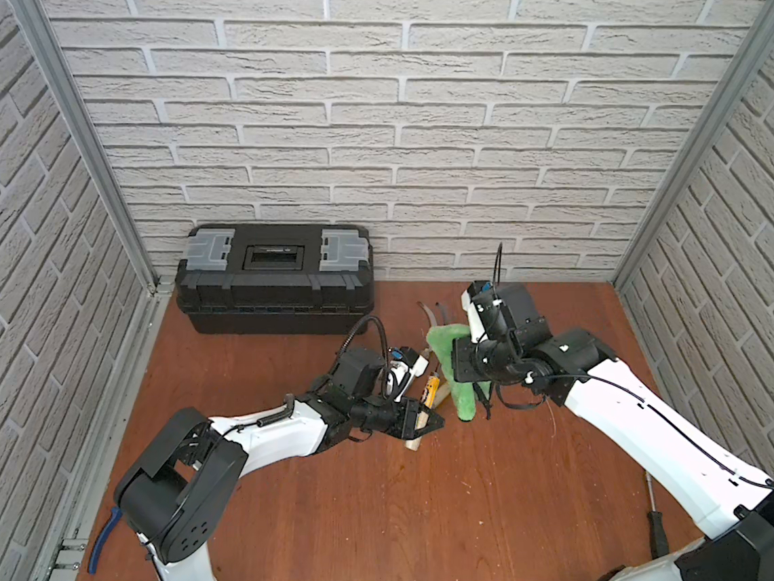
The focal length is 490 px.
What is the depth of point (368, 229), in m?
1.143
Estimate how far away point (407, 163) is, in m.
1.028
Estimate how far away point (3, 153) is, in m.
0.749
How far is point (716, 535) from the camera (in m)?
0.441
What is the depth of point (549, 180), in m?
1.065
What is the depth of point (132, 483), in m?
0.495
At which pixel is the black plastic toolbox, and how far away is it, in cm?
(231, 279), 99.6 cm
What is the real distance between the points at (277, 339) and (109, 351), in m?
0.370
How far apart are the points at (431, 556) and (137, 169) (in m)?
0.954
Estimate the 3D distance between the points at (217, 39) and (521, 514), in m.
0.982
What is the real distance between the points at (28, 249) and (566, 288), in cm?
115.3
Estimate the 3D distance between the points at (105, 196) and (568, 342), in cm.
96.1
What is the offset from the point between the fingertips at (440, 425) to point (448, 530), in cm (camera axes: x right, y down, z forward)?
1.5, 18.6, 1.5
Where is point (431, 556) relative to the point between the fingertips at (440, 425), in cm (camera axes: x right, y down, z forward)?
-1.7, 22.1, -1.1
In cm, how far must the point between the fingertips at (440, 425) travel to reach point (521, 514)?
22.6
